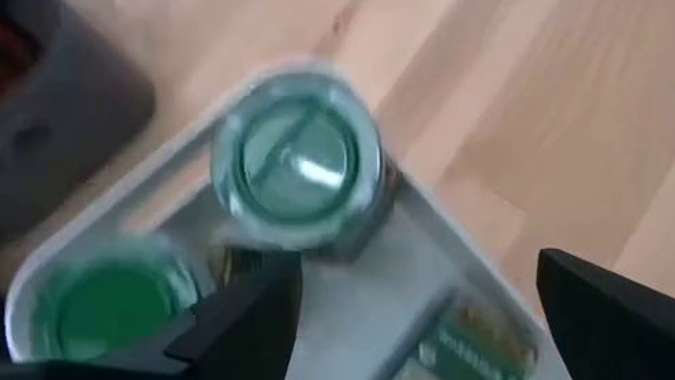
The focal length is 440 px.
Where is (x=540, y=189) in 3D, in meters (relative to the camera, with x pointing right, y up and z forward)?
(0.103, 0.000, 0.216)

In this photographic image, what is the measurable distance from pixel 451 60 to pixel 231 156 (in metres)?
0.157

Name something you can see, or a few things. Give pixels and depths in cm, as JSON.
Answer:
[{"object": "white tray", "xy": [481, 278], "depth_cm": 21.1}]

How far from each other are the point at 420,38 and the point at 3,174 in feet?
0.653

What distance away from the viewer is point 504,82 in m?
0.226

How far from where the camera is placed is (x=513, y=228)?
8.44 inches

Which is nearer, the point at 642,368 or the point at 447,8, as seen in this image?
the point at 642,368

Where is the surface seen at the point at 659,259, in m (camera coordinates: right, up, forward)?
(0.159, -0.034, 0.204)

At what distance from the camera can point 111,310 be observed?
0.118m

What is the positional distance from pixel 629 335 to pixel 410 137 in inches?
6.61

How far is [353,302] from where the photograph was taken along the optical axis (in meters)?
0.218

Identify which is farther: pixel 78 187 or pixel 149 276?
pixel 78 187

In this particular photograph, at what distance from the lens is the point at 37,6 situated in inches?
10.28

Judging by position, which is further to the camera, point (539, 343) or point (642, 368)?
point (539, 343)

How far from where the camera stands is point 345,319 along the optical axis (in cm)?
21.8

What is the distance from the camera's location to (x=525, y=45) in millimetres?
228

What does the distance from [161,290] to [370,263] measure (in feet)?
0.391

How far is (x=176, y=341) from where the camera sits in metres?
0.064
